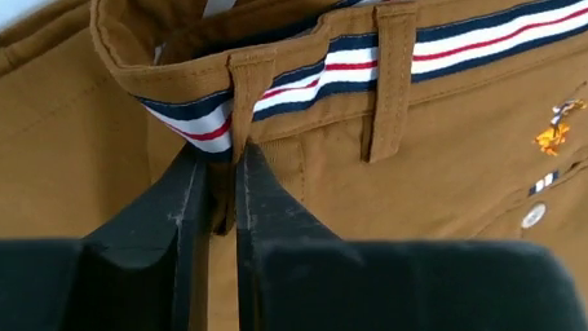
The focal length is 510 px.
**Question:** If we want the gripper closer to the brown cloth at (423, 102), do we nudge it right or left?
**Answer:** right

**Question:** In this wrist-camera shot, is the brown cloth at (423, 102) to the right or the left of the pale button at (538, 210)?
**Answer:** left

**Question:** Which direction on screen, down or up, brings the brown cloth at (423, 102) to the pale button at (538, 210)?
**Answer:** down

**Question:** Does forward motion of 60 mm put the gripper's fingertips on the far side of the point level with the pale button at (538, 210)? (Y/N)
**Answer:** Y.

